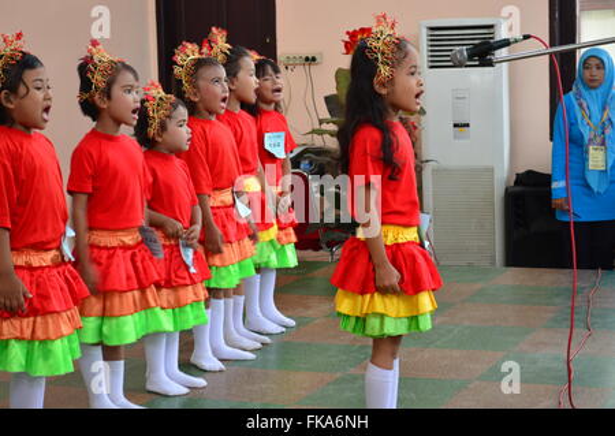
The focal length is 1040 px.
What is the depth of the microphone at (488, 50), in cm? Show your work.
Opposite edges: (450, 60), (531, 36)
True size across the view ~ 21.1 cm
Size in the image = sqrt((531 - 450)**2 + (60 - 36)**2) = 84 px
Depth = focal length * true size / size in the image = 1040 * 21.1 / 84 = 261.2 cm
